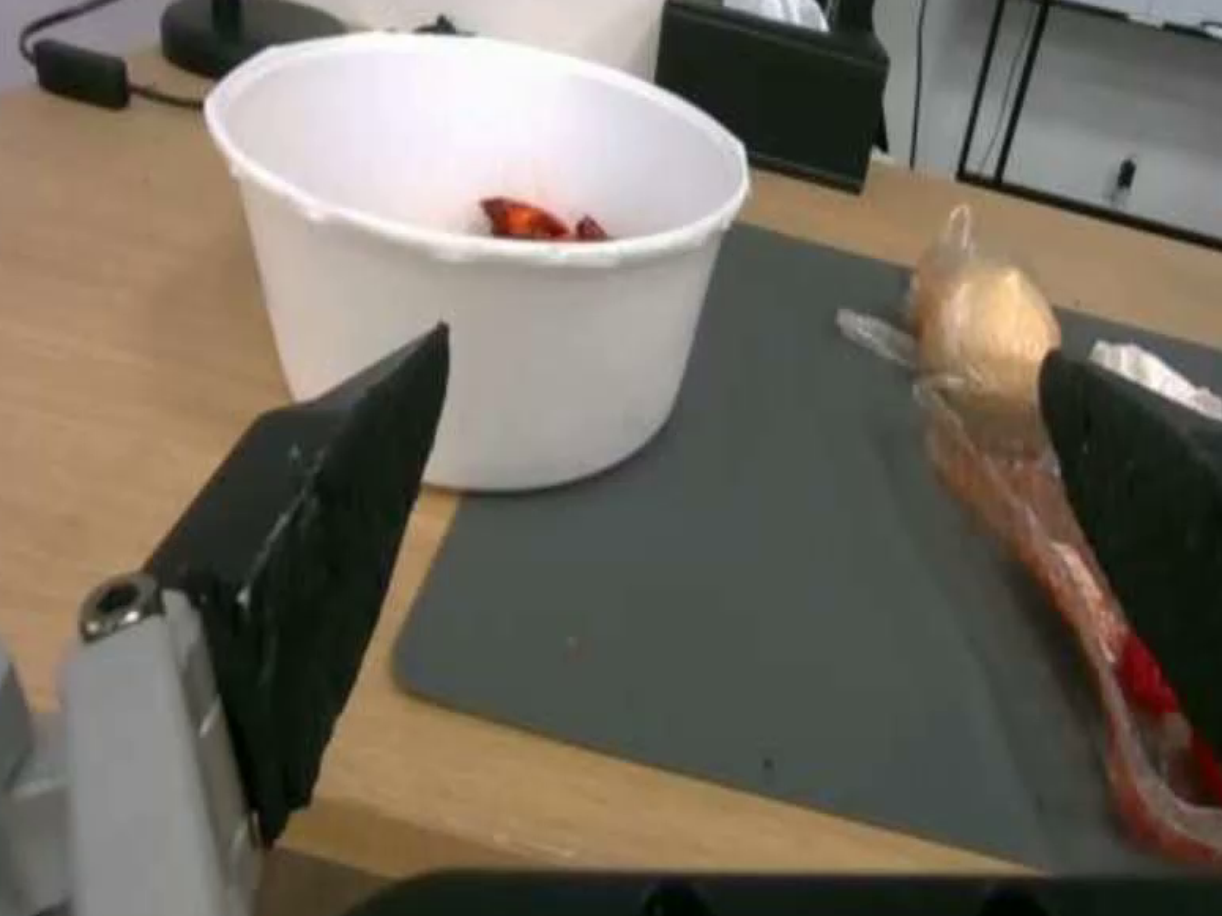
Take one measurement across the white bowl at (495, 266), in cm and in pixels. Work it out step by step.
Actual size ≈ 17.7 cm
Edges: (233, 175), (692, 335)
Size in pixels = √((692 − 233)² + (335 − 175)²) = 486 px
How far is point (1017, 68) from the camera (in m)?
2.83
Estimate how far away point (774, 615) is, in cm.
29.2
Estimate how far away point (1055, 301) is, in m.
0.59
